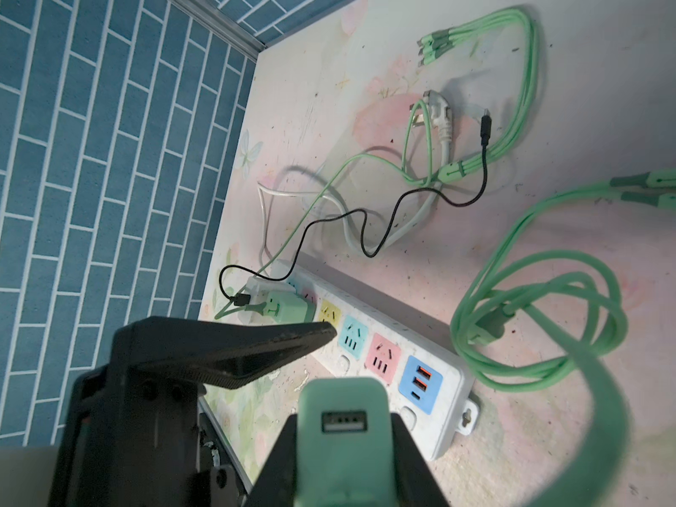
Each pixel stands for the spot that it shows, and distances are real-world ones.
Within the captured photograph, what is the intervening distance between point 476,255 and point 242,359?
0.21 meters

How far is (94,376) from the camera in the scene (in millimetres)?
114

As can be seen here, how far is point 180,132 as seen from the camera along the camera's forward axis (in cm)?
64.6

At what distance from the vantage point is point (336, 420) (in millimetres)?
75

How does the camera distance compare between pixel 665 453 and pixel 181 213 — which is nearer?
pixel 665 453

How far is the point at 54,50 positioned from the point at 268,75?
353mm

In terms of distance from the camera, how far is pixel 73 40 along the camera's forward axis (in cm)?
51.6

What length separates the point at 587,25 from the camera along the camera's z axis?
22.4cm

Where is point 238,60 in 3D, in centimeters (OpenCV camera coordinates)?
(-23.3, -42.6, 69.8)

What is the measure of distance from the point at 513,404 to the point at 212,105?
2.499 feet

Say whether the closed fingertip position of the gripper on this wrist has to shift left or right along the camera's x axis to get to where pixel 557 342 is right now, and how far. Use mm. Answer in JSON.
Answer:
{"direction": "right", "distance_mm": 153}

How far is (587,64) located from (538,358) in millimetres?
212

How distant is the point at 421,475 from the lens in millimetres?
66

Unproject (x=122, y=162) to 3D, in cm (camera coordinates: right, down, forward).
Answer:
(-43.3, -17.0, 58.8)

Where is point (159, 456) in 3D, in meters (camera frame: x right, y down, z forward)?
(-0.069, 0.074, 0.109)

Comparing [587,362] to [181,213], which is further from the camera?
[181,213]

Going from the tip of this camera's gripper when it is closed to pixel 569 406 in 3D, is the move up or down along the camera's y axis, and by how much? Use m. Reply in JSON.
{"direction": "down", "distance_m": 0.045}

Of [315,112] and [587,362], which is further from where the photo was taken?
[315,112]

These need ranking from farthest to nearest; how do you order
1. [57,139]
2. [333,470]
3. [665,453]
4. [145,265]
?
1. [145,265]
2. [57,139]
3. [665,453]
4. [333,470]

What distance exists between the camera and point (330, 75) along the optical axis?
1.484ft

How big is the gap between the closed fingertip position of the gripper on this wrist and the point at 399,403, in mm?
180

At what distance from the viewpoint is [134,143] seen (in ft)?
1.96

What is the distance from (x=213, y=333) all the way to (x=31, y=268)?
656 mm

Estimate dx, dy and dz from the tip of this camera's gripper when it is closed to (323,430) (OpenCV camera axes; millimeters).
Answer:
(-4, -10, -19)

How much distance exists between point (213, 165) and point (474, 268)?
65.3 centimetres

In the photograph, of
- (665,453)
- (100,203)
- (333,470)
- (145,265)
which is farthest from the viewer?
(145,265)

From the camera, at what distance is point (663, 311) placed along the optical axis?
169 millimetres
